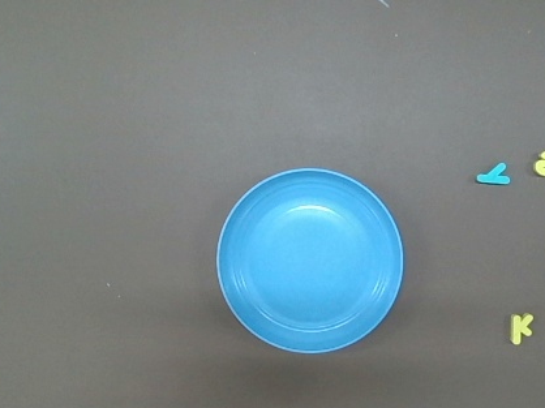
Input: Any idea how wide the blue plate at pixel (309, 244) is? Answer in a sentence.
Output: Side to side, the width of the blue plate at pixel (309, 244) is about 19.5cm.
